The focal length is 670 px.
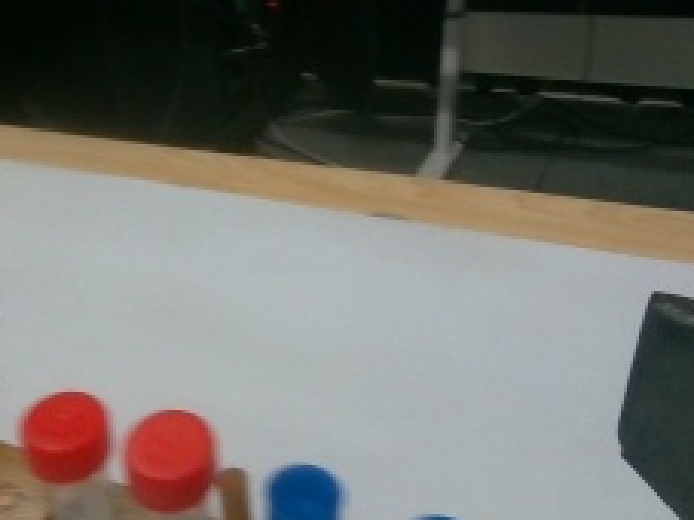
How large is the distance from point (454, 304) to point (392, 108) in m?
1.84

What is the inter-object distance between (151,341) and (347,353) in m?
0.11

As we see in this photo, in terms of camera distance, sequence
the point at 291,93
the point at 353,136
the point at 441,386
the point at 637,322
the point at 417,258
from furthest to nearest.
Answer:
1. the point at 291,93
2. the point at 353,136
3. the point at 417,258
4. the point at 637,322
5. the point at 441,386

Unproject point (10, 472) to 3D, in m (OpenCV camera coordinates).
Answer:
(-0.101, 0.064, 0.184)

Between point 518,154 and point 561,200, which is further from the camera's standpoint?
point 518,154

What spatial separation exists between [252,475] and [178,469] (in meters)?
0.16

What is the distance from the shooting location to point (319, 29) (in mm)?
2036

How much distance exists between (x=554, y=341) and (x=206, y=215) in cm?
24.3

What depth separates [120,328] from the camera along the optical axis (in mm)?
368

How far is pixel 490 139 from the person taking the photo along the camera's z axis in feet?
6.38

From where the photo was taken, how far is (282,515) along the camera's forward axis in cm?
13.2

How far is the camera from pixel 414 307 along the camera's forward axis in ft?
1.27

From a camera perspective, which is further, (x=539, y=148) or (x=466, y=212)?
(x=539, y=148)

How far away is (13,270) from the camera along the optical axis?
41.2 cm

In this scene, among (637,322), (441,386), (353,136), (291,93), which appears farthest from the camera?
(291,93)

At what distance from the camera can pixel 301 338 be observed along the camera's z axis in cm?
36.4

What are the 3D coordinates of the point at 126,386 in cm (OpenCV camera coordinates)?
(-11.4, 6.6, 33.0)

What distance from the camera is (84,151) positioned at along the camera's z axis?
1.968 feet

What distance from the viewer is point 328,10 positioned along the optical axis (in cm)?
192.9

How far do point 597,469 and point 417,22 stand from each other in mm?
1926

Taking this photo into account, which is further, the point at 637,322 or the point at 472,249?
the point at 472,249

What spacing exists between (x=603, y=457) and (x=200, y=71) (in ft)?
4.93

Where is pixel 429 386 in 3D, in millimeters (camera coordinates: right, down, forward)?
(39, 63, 336)
